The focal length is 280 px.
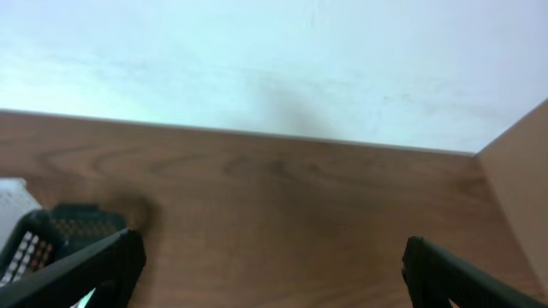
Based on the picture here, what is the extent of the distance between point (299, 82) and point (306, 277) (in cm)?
32.1

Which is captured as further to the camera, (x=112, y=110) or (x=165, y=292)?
(x=112, y=110)

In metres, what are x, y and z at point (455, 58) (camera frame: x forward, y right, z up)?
(0.438, 0.292, 0.150)

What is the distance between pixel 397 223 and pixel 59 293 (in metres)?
0.535

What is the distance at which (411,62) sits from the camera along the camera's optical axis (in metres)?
0.445

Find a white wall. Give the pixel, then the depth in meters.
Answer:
[274, 59], 0.442 meters

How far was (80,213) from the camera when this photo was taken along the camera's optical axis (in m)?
0.371

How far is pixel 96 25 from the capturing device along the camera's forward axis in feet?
1.296

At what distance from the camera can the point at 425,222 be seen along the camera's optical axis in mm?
515

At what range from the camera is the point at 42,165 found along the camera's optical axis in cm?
50.4

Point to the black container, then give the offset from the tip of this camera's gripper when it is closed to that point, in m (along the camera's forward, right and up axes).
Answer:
[74, 224], offset (0.290, -0.276, -0.066)

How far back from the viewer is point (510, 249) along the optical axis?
0.500m

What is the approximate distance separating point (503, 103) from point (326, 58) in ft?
1.162

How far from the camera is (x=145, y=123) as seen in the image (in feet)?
1.890

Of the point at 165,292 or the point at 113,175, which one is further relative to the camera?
the point at 113,175

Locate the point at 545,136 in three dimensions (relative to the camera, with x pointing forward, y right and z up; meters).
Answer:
(0.485, 0.482, 0.029)

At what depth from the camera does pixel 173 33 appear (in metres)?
0.406

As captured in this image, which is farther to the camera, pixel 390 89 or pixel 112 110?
pixel 112 110

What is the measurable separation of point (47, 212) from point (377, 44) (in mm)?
522
